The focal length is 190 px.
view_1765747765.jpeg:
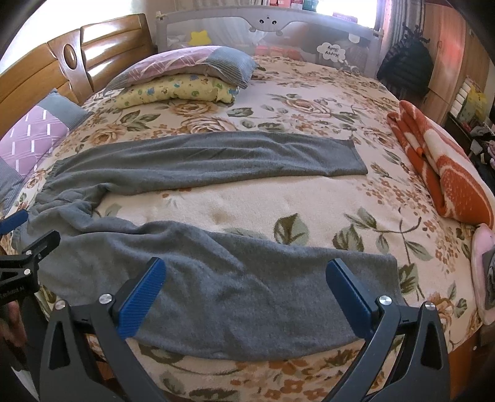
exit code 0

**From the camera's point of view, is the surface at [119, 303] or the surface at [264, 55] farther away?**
The surface at [264, 55]

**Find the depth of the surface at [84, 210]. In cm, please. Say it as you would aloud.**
Twenty-seven centimetres

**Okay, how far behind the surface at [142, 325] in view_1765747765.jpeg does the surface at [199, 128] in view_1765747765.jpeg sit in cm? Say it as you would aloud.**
Twenty-eight centimetres

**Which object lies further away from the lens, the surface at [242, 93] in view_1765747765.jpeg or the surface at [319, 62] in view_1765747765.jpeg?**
The surface at [319, 62] in view_1765747765.jpeg

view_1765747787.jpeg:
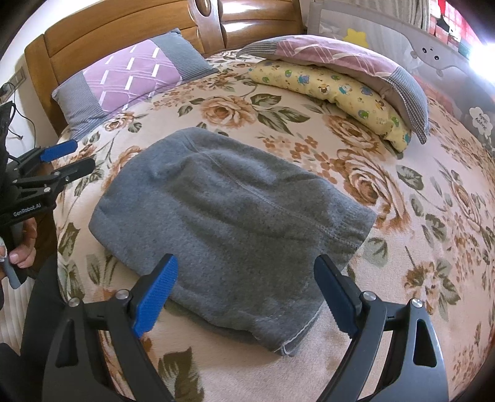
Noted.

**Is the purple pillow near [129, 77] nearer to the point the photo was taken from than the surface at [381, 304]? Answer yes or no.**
No

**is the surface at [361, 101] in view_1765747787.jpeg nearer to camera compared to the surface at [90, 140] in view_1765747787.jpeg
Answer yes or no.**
Yes

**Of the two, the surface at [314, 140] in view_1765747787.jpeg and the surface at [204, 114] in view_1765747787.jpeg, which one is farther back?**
The surface at [204, 114] in view_1765747787.jpeg

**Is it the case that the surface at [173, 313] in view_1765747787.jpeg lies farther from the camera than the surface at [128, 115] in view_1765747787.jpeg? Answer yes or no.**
No

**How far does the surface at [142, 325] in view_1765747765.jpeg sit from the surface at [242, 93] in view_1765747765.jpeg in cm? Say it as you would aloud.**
Seventy centimetres

